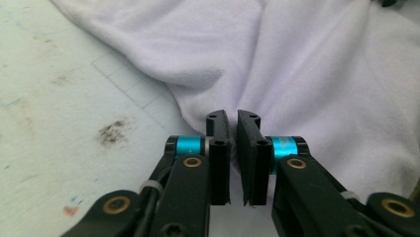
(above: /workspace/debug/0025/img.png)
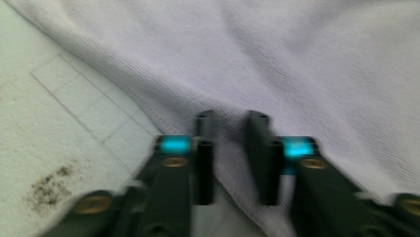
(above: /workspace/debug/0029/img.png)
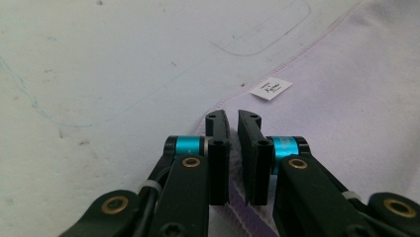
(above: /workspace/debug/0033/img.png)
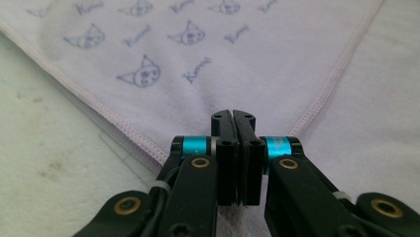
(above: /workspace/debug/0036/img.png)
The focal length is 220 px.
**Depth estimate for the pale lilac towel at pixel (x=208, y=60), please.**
16.5cm.

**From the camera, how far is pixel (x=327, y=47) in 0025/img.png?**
20.9cm.

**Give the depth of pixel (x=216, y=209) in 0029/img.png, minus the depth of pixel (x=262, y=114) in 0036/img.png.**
-4.0cm.

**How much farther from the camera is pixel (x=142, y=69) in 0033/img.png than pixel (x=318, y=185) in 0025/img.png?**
9.8cm.

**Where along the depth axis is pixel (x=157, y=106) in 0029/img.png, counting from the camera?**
10.4cm.

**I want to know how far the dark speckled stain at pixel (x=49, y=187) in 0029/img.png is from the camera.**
10.1cm.

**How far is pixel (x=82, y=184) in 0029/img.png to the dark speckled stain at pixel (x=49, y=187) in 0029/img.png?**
1.5cm.

